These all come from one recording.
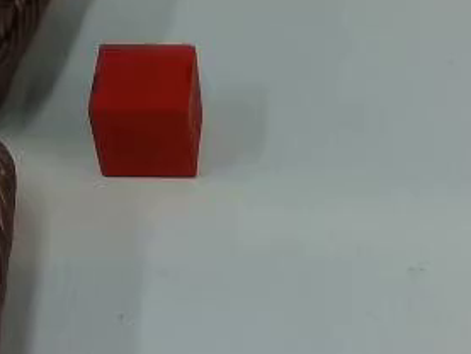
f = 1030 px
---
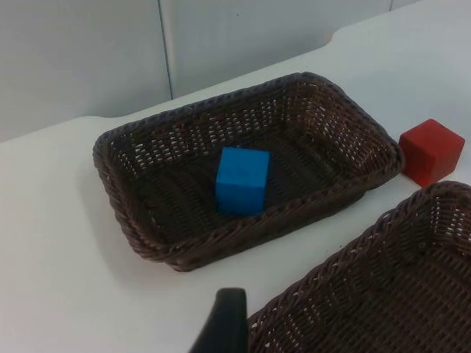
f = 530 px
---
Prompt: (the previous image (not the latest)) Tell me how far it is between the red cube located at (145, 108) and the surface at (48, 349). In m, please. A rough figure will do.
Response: 0.12 m.

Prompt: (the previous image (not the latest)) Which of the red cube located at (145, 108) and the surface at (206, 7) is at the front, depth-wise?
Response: The red cube located at (145, 108).

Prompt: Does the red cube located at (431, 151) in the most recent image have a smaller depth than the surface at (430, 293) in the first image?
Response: Nope.

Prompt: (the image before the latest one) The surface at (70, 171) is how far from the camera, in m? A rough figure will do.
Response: 0.54 m.

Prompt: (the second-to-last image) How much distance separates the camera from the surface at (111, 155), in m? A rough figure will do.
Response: 0.52 m.

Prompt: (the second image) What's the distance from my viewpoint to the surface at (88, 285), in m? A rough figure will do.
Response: 0.52 m.

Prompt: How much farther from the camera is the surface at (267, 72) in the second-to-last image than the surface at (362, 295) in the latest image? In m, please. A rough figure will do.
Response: 0.10 m.

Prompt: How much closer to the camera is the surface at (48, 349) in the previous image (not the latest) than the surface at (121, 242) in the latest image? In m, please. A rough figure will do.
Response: 0.09 m.

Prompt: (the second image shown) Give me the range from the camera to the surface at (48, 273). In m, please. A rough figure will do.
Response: 0.53 m.

